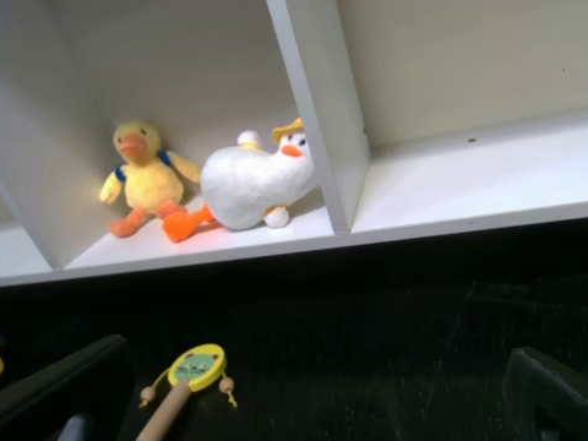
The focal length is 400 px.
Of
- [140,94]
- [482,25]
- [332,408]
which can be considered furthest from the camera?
[140,94]

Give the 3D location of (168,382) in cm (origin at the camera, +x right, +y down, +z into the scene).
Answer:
(-10.4, 13.6, 34.1)

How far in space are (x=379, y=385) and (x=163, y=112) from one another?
1.094 ft

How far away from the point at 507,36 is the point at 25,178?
43.1 centimetres

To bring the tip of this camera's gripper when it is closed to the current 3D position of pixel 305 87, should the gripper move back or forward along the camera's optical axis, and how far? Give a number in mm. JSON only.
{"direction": "forward", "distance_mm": 149}

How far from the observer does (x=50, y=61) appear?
396 mm

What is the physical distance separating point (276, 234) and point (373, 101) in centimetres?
16.4

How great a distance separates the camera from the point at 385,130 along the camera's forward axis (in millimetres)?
387

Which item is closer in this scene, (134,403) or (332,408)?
(332,408)

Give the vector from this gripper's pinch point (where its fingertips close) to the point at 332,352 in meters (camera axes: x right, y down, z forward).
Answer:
(0.021, 0.070, 0.204)

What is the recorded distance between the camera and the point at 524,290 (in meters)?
0.283

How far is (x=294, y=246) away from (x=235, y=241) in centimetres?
5.2

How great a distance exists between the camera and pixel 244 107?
399 mm

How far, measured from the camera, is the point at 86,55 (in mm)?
412

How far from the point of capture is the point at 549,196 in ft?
0.789

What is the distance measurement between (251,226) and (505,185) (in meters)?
0.196

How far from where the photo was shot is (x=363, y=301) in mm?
334

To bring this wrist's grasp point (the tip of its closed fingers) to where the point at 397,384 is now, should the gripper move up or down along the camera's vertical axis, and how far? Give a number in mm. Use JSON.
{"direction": "down", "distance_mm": 78}

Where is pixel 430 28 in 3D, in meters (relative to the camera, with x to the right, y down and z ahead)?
(0.116, -0.163, 0.332)

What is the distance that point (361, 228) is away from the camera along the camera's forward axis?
28.2cm

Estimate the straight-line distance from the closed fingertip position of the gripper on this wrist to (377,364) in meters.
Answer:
0.200

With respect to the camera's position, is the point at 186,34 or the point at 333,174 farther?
the point at 186,34

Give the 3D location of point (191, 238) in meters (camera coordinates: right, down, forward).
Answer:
(-0.088, 0.016, 0.355)

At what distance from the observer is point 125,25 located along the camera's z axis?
0.386 metres

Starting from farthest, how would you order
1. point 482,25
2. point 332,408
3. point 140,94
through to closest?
1. point 140,94
2. point 482,25
3. point 332,408

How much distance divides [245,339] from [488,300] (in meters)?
0.201

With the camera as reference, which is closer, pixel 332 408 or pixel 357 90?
pixel 332 408
